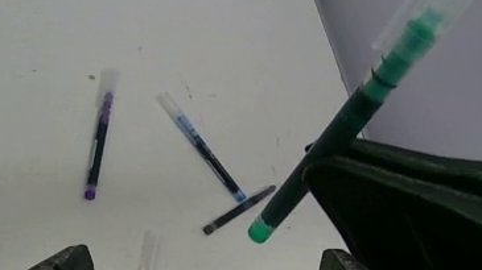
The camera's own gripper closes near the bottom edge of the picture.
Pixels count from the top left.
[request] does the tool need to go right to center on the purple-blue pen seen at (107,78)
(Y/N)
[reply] N.
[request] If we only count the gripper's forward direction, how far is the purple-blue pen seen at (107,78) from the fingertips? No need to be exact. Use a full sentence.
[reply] The remaining forward travel before the fingers are even with the purple-blue pen seen at (107,78) is 34 centimeters.
